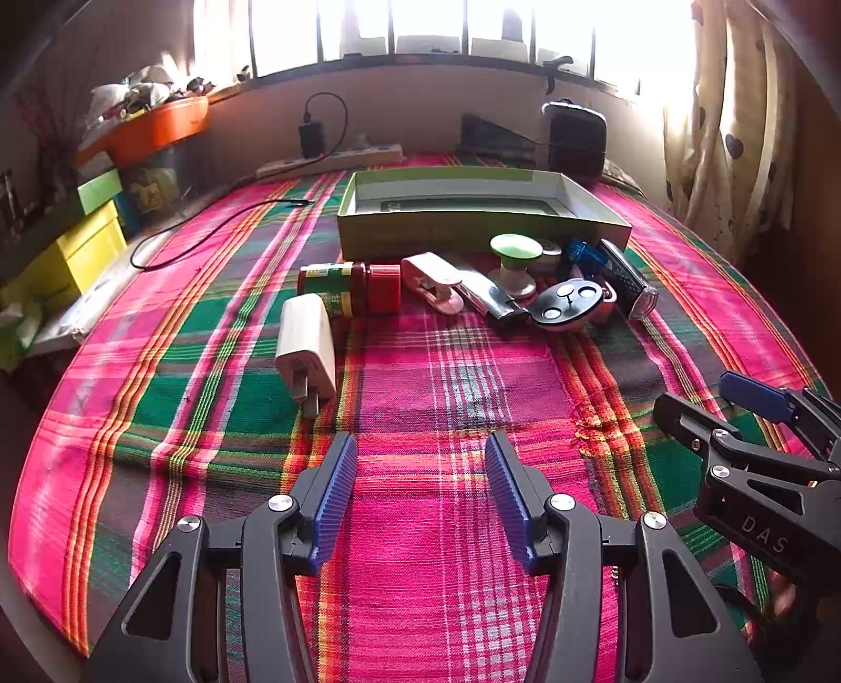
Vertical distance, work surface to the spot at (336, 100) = 0.13 m
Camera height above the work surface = 0.12 m
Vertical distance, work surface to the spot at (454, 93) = 0.13 m
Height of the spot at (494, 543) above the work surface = 0.00 m
